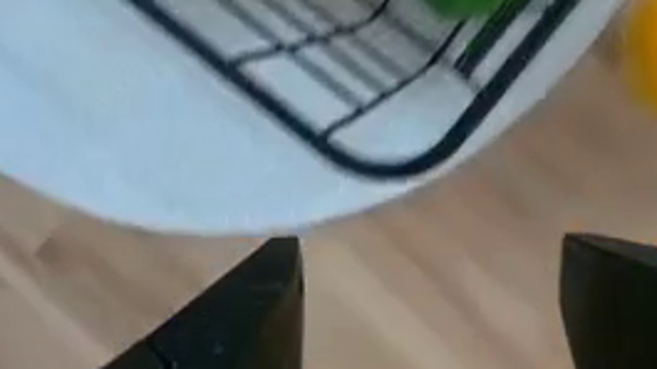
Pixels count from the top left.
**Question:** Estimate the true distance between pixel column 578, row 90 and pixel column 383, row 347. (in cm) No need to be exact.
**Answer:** Around 13cm.

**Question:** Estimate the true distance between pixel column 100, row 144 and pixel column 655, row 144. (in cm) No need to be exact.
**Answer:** Around 22cm.

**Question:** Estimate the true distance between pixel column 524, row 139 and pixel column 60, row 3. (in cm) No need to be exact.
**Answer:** Around 20cm.

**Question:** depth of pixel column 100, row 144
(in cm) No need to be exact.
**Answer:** Depth: 34cm.

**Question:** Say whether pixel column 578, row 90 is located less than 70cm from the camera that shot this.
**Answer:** yes

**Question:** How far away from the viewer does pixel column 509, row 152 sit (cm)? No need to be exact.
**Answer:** 31cm from the camera.

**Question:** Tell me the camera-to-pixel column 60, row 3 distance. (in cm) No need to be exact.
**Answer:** Somewhere near 34cm.

